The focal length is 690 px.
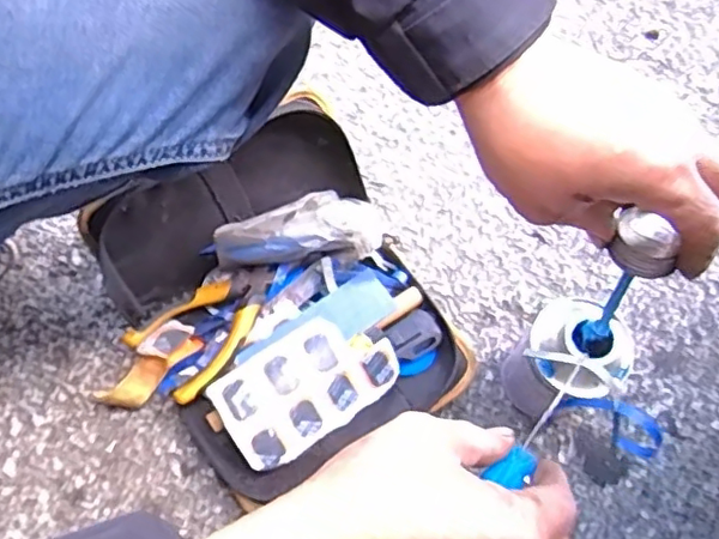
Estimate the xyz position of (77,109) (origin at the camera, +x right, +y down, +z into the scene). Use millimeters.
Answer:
(-116, -66, 286)

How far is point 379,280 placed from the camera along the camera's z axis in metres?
0.527

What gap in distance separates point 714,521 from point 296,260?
357mm

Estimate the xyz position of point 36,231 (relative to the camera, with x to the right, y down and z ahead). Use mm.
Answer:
(-260, -30, 559)

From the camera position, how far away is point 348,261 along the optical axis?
0.534 meters

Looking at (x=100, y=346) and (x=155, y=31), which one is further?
(x=100, y=346)

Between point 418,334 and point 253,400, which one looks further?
point 418,334

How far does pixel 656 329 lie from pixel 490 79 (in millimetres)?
345

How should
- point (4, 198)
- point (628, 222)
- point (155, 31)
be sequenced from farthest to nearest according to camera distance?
point (628, 222) → point (4, 198) → point (155, 31)

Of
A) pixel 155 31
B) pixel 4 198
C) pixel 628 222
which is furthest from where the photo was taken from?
pixel 628 222

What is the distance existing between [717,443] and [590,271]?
0.519 feet

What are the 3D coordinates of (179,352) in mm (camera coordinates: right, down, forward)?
(-132, 61, 509)

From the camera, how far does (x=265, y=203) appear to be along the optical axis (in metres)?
0.524

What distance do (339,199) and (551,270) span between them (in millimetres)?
185

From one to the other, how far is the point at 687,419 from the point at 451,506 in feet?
1.104

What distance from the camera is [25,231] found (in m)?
0.559

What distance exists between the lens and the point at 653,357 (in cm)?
54.1

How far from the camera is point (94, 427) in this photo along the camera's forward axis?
50.9cm

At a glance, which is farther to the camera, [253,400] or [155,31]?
[253,400]

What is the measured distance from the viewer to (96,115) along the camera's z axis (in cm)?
28.9

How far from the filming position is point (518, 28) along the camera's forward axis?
27.6 centimetres

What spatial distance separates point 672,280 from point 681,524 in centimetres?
18.6

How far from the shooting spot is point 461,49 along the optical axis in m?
0.277
